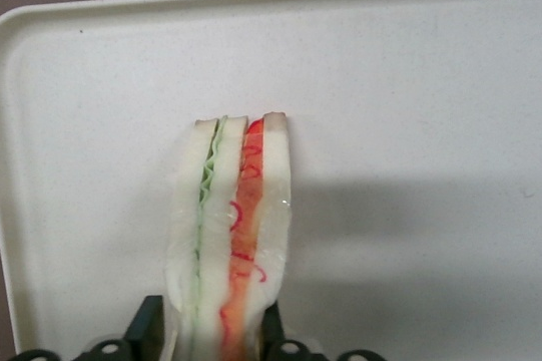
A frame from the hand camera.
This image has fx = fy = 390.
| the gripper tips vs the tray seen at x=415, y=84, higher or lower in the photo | lower |
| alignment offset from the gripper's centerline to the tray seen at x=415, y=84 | right: 3.9 inches and up: 3.9 inches |
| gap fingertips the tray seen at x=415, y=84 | 5.9 inches |
